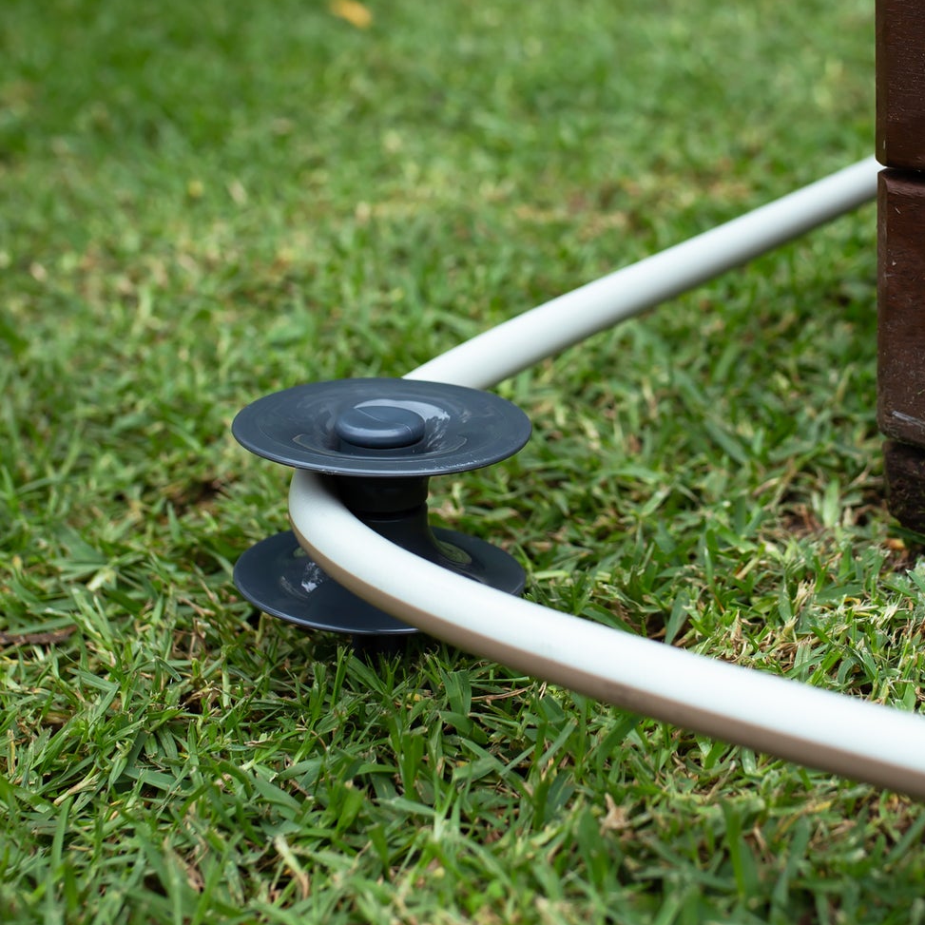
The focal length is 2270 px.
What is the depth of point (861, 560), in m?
0.76
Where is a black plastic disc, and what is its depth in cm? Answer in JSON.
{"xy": [382, 429], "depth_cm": 67.8}
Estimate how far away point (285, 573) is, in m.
0.72
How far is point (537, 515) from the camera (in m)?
0.81
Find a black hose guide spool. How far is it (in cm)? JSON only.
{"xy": [374, 487], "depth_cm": 69.1}
